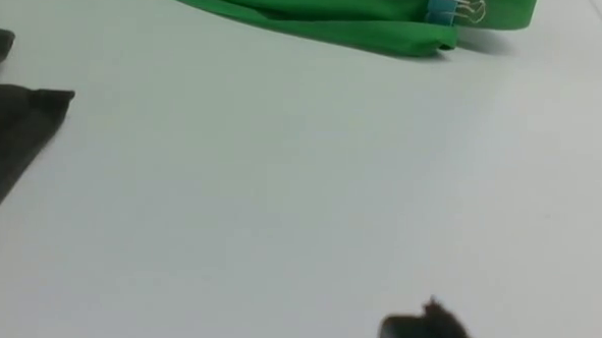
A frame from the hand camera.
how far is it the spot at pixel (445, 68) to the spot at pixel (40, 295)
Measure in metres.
0.402 metres
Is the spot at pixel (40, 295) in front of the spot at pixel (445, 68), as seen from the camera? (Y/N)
Y
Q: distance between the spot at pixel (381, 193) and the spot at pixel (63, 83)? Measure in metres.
0.187 metres
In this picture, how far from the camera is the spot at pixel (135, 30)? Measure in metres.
0.600 metres
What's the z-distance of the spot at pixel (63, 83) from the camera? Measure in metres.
0.511 metres
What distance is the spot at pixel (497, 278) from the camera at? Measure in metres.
0.466 metres
